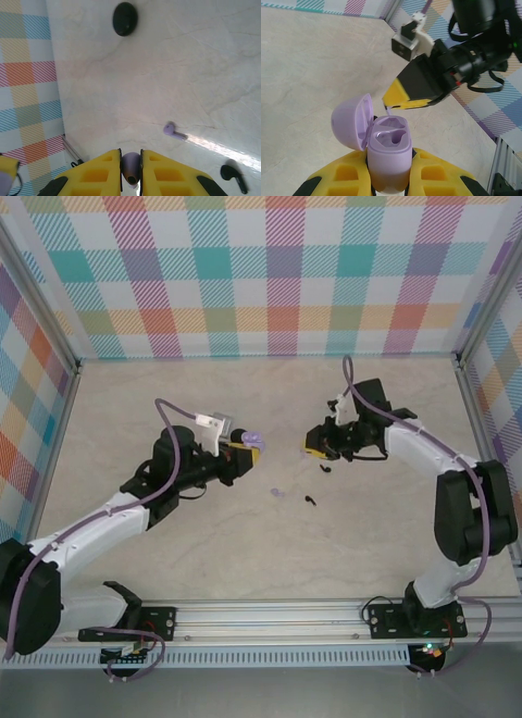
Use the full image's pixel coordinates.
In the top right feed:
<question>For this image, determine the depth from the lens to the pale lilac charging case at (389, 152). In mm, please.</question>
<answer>Approximately 62 millimeters.</answer>
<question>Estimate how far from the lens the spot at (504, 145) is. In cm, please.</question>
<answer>62.2 centimeters from the camera.</answer>
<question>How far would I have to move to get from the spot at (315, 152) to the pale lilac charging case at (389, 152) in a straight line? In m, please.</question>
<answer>They're about 0.244 meters apart.</answer>
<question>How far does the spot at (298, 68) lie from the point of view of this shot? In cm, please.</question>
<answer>I'd say 34.2 centimeters.</answer>
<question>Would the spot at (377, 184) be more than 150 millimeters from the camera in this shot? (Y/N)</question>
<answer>N</answer>
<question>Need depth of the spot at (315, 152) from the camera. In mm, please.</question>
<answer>About 262 millimeters.</answer>
